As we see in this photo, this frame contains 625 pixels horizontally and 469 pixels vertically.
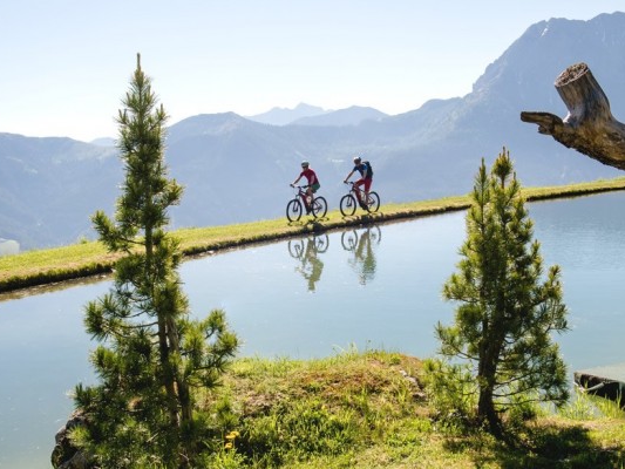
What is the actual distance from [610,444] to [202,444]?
4.89m

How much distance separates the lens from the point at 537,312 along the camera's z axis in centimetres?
741

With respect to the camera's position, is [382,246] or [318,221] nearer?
[382,246]

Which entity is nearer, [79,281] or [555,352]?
[555,352]

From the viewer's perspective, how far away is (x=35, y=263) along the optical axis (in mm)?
23560

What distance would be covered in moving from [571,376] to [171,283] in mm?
7034

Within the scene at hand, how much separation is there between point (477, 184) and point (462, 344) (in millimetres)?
2043

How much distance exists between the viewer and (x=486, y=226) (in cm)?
749

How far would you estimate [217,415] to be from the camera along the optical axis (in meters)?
6.56

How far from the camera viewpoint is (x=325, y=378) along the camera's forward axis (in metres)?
9.19

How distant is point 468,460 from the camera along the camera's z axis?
6.69 metres

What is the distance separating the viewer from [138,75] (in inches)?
252

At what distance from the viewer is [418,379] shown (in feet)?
30.9

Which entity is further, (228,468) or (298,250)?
(298,250)

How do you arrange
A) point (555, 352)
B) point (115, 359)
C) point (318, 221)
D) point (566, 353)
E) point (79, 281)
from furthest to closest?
point (318, 221), point (79, 281), point (566, 353), point (555, 352), point (115, 359)

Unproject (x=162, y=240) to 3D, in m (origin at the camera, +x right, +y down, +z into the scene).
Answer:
(-1.65, 0.07, 6.50)

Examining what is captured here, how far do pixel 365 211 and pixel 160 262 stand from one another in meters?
27.4

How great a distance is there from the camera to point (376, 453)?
7240 mm

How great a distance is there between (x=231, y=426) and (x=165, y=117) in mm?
3532

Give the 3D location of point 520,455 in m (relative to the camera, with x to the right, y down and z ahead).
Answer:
(2.34, 2.49, 6.76)

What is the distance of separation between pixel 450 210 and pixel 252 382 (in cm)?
2612

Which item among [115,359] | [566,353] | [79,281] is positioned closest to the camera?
[115,359]

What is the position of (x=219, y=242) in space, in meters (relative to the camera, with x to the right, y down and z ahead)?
(-4.09, 0.34, 26.16)
